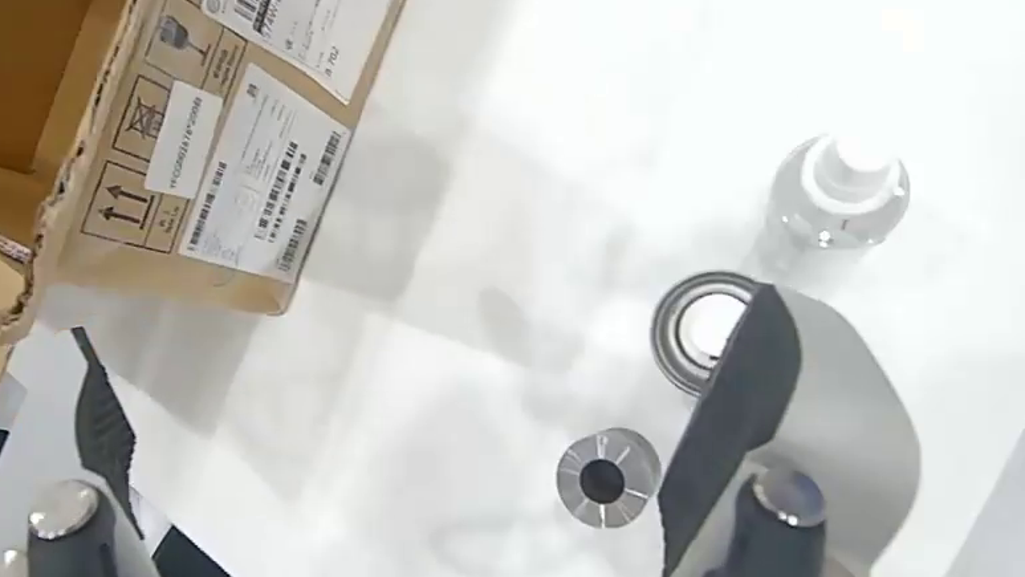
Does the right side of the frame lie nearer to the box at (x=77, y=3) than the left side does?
no
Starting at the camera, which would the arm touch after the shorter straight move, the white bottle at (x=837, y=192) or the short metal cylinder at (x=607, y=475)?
the white bottle
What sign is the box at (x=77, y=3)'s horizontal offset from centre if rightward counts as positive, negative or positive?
negative
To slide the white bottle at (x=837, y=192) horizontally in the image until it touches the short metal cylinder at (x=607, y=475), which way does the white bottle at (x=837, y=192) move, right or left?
left
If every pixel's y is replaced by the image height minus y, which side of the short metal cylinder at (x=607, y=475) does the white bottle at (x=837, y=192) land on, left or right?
right
